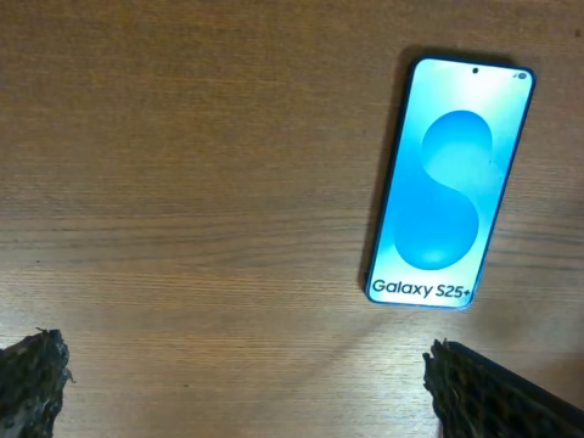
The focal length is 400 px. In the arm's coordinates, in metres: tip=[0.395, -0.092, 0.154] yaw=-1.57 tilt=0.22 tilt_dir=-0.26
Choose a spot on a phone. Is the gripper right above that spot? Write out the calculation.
Phone: at (469, 96)
Where the gripper would land: (238, 209)
Error right in the image ≈ 0.136 m
Error up in the image ≈ 0.072 m
Image right, in the arm's axes = (cos(yaw), sin(yaw)) = (cos(-1.57), sin(-1.57)) = (0.001, -1.000)
Image up, in the arm's axes = (-sin(yaw), cos(yaw)) = (1.000, 0.001)
Move = error right · image right + error up · image up = 0.136 · (0.001, -1.000) + 0.072 · (1.000, 0.001) = (0.072, -0.136) m
Target = tip + move = (0.395, -0.092) + (0.072, -0.136) = (0.467, -0.228) m
Length of the move = √(0.072² + (-0.136)²) = 0.154 m
Lined up (within 0.02 m)? 0.154 ≥ 0.02, so no
